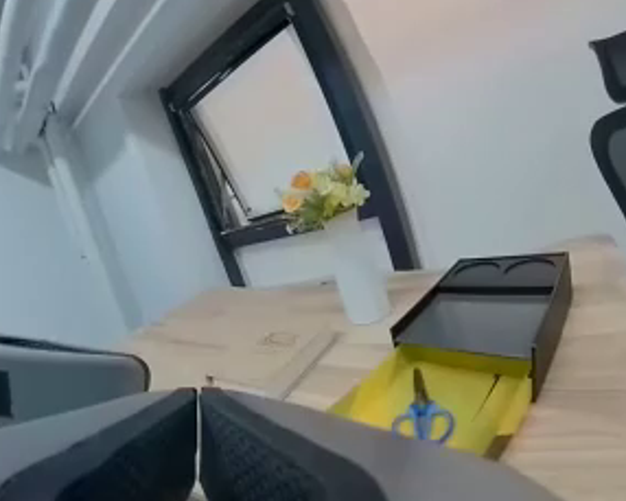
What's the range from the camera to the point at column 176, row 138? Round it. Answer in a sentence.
The camera sees the point at column 176, row 138 at a depth of 157 centimeters.

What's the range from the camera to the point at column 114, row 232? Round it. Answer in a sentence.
The camera sees the point at column 114, row 232 at a depth of 173 centimeters.

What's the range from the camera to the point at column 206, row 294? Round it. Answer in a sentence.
The camera sees the point at column 206, row 294 at a depth of 136 centimeters.

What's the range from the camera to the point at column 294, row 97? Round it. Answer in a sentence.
The camera sees the point at column 294, row 97 at a depth of 128 centimeters.

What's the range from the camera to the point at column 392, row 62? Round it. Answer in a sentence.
The camera sees the point at column 392, row 62 at a depth of 109 centimeters.

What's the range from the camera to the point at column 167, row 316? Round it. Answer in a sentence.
The camera sees the point at column 167, row 316 at a depth of 119 centimeters.

